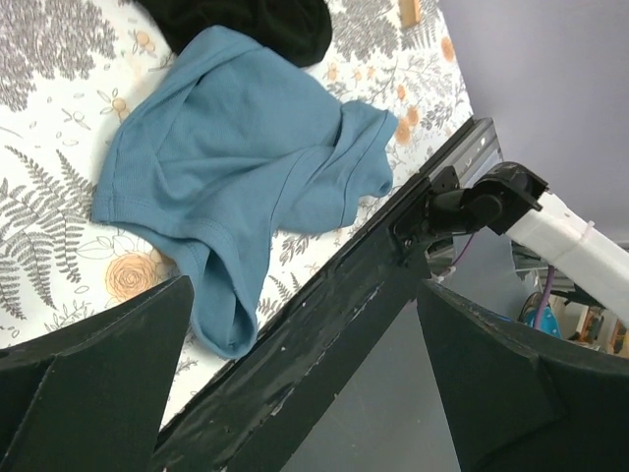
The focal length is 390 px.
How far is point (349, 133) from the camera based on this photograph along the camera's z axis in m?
0.390

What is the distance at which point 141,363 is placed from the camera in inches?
4.15

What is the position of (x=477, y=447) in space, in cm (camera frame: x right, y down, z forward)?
(4.3, 5.3, 9.7)

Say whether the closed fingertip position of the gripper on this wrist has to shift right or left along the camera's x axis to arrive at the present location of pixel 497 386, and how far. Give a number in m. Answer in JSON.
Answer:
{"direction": "right", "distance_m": 0.045}

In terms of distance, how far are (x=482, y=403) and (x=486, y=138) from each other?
2.401 feet

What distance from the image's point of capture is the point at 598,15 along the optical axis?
0.546 m

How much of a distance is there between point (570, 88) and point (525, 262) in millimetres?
347

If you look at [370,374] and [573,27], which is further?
[573,27]

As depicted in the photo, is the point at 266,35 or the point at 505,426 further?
the point at 266,35

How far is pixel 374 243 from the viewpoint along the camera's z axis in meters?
0.496

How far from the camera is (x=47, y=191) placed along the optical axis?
26.3 centimetres

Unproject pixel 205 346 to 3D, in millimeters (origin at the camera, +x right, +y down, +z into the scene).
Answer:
(-84, 89, 319)

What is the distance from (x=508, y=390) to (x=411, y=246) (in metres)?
0.468

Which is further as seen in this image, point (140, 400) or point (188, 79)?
point (188, 79)

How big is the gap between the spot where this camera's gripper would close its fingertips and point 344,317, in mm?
317

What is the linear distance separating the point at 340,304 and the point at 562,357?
382 millimetres

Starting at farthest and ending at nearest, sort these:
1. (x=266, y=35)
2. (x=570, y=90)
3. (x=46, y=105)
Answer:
(x=570, y=90) → (x=266, y=35) → (x=46, y=105)

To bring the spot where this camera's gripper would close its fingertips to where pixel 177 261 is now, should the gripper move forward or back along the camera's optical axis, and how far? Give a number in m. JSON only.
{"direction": "forward", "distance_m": 0.139}

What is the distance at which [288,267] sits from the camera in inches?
15.78

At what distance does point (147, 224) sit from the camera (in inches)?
11.66

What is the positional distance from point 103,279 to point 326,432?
293mm

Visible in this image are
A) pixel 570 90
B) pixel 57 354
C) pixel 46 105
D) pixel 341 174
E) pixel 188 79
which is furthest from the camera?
pixel 570 90

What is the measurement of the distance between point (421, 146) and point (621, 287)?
1.000 ft

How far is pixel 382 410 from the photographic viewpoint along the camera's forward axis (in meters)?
0.496

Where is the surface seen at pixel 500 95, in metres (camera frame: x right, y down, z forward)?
(0.351, -0.260, 0.690)

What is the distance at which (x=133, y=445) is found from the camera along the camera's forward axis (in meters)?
0.102

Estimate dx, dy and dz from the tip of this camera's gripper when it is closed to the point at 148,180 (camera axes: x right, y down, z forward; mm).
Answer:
(-118, -63, 141)
